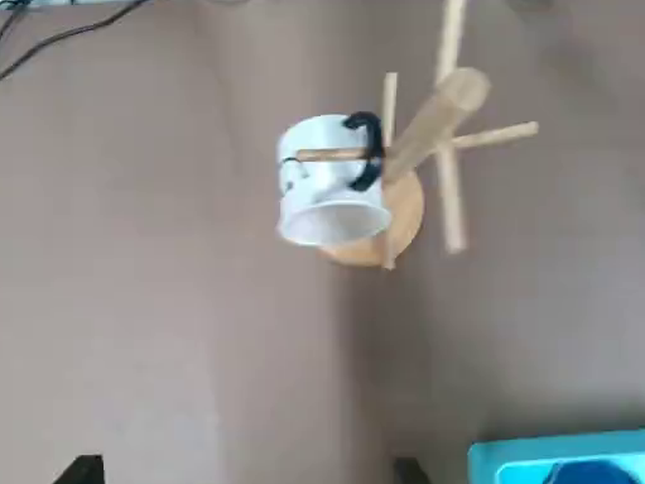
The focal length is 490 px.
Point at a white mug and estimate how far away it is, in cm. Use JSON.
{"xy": [332, 206], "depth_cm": 39.9}
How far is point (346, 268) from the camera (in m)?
0.61
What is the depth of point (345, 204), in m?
0.39
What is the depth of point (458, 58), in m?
0.60
